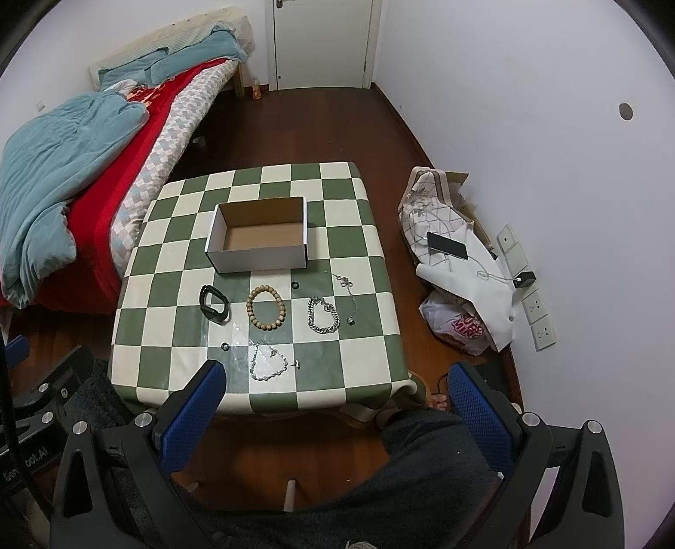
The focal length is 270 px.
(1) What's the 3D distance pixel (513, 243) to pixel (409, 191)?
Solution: About 42.8 cm.
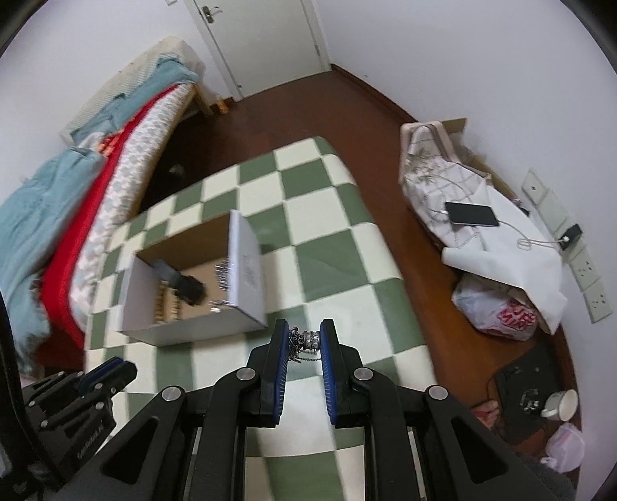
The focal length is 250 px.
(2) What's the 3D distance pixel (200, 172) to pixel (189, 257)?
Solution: About 120.8 cm.
